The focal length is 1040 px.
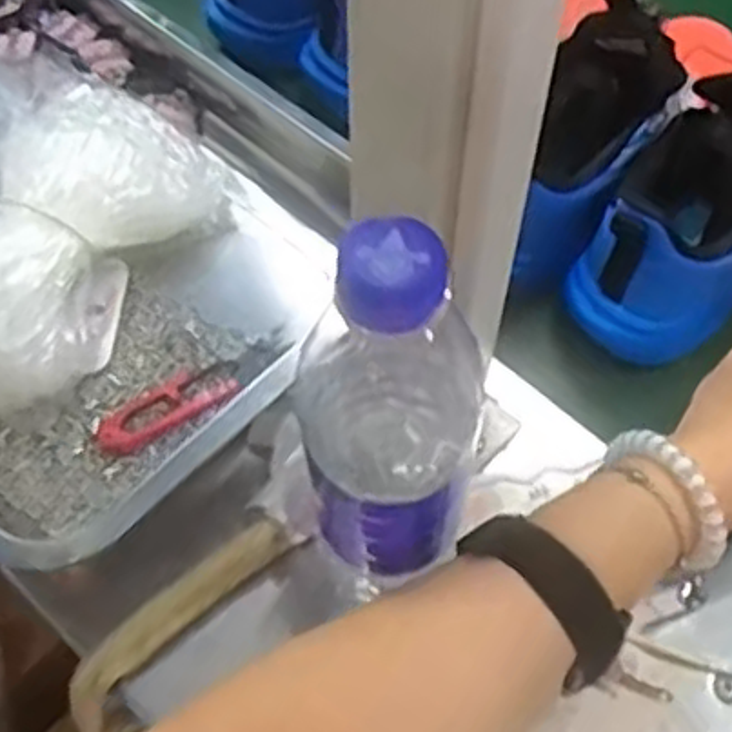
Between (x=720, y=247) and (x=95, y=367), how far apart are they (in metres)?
0.316

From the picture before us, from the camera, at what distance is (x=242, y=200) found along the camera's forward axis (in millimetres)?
579

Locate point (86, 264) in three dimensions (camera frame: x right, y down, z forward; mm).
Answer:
(-136, -50, 523)

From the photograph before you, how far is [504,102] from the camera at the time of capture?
319mm

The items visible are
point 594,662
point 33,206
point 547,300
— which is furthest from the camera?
point 547,300

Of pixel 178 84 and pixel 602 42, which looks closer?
pixel 602 42

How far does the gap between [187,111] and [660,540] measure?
379 mm

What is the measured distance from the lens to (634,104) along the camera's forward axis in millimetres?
542

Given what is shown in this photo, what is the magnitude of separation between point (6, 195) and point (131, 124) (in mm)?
77

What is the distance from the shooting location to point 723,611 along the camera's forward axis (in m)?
0.457

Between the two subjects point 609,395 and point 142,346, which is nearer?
point 142,346

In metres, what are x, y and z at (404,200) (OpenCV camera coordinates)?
(0.014, -0.058, 0.364)

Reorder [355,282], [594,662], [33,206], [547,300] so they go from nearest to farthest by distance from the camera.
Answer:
[355,282] → [594,662] → [33,206] → [547,300]

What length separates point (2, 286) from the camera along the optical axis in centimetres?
48.8

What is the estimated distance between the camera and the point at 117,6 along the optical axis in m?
0.630

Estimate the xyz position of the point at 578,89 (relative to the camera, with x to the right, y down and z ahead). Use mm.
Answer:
(112, -145, 539)

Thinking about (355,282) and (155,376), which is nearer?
(355,282)

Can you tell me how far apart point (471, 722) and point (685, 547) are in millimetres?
103

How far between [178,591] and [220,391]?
0.334 ft

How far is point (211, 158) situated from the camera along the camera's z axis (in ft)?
1.850

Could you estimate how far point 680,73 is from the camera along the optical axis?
0.546m

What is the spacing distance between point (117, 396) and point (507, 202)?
234 millimetres

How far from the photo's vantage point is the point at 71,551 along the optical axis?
0.435 metres
